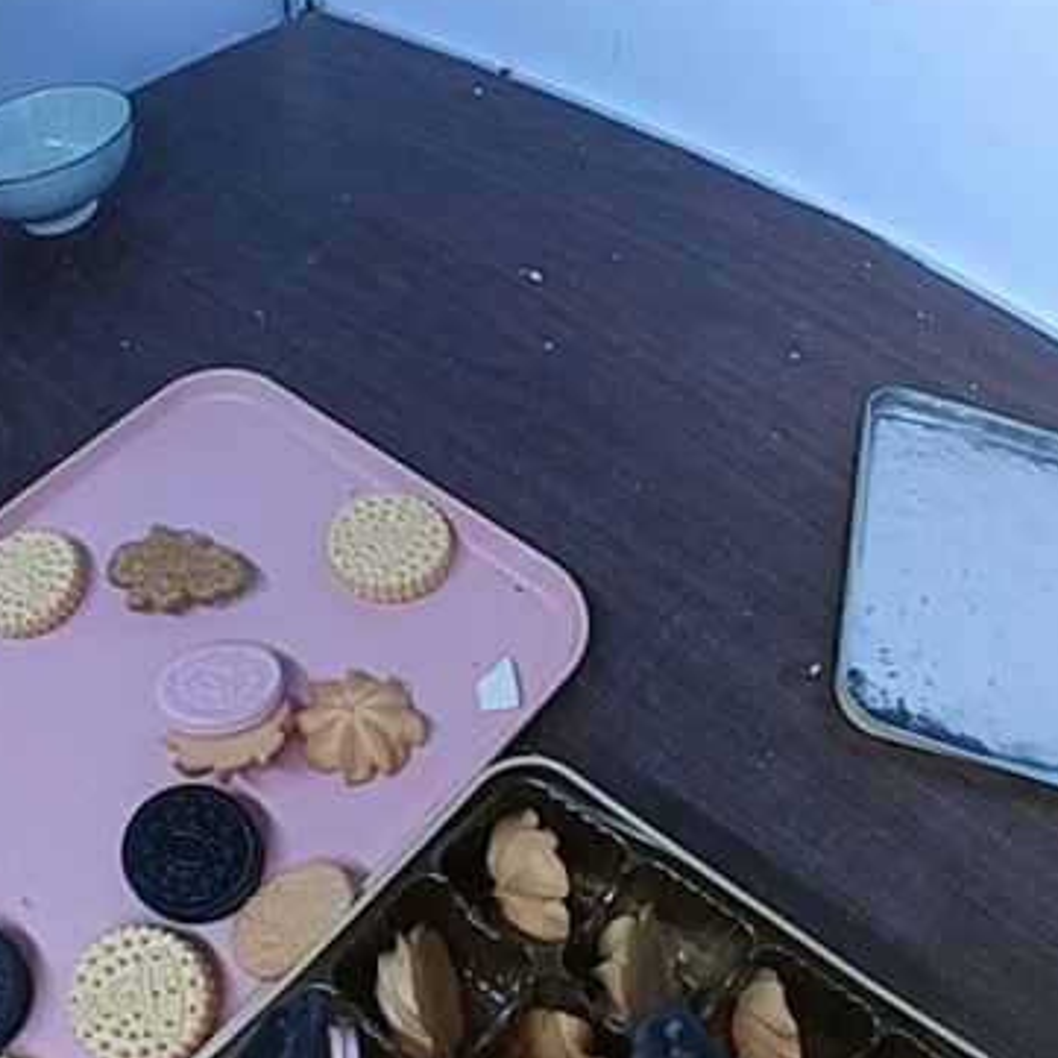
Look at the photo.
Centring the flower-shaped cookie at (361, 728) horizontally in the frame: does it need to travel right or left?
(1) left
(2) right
(2) right
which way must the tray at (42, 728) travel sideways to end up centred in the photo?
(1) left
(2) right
(2) right
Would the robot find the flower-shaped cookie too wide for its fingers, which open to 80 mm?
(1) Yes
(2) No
(2) No
